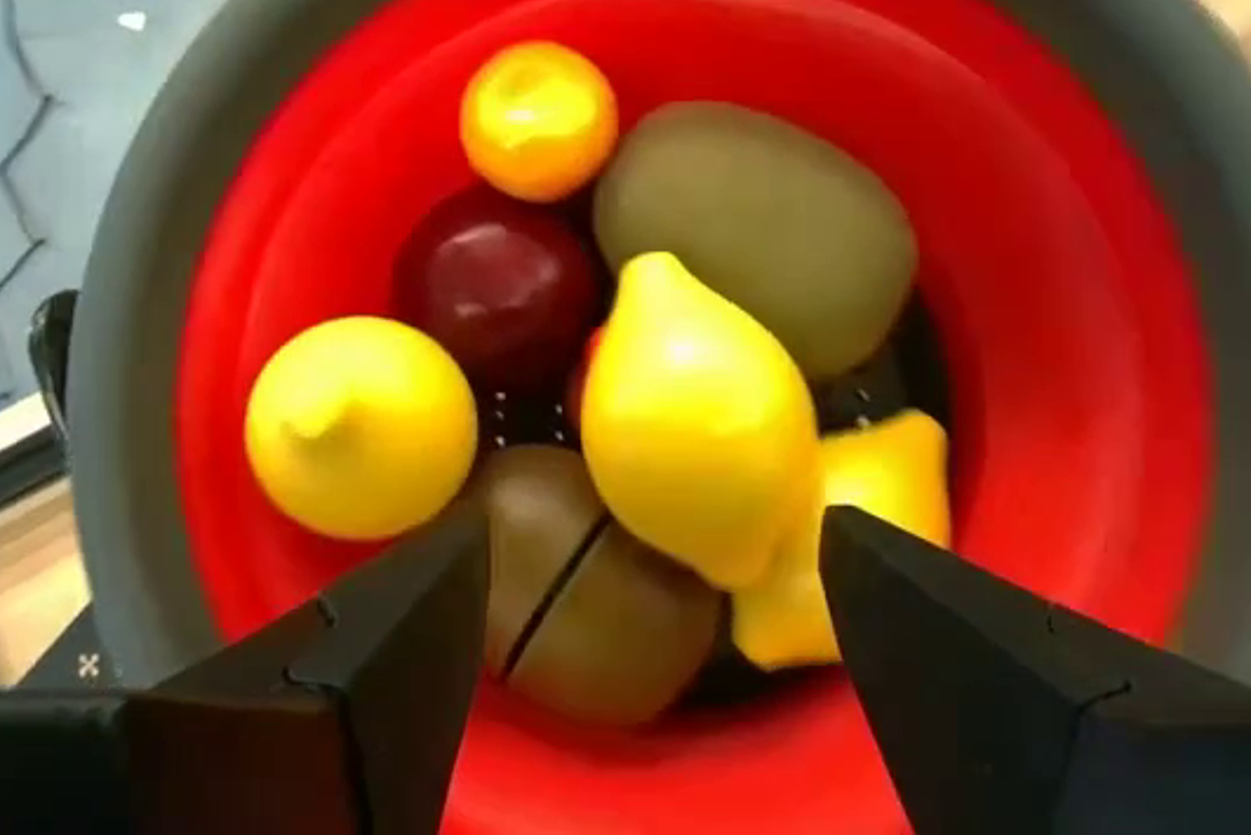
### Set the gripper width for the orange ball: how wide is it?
1.2 in

